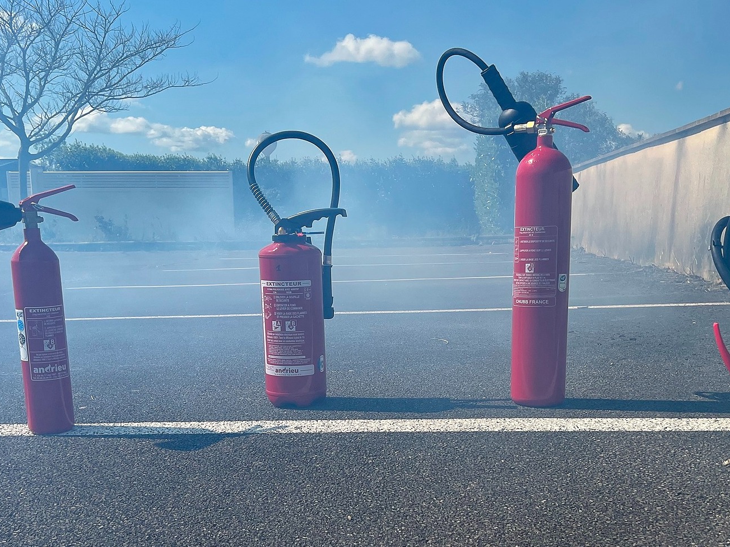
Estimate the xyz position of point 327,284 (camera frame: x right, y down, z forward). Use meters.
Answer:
(-0.24, 0.07, 3.90)

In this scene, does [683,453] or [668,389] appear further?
[668,389]

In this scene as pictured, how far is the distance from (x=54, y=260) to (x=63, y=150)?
128 feet

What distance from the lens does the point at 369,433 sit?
306 centimetres

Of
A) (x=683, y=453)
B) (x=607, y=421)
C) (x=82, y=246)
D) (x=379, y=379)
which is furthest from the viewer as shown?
(x=82, y=246)

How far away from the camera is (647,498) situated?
2.21 metres

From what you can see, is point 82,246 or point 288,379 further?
point 82,246

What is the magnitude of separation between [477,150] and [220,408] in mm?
29748

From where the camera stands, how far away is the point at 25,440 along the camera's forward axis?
10.4ft

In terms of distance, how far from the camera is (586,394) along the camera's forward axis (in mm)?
3601

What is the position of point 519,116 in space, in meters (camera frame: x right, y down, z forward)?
(0.93, -0.94, 3.57)

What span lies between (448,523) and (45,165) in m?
40.4

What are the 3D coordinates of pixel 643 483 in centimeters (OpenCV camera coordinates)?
(110, 83, 233)

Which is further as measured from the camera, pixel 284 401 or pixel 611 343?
pixel 611 343

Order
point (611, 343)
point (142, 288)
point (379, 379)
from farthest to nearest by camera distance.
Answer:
1. point (142, 288)
2. point (611, 343)
3. point (379, 379)

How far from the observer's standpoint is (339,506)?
228 centimetres

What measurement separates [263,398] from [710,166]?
25.3 feet

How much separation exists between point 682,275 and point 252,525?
8881 millimetres

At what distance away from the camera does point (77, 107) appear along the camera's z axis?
24.1 meters

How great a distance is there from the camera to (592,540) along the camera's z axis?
1.95 meters

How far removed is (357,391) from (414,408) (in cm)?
54

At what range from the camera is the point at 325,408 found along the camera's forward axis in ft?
11.7

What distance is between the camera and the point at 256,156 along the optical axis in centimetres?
384
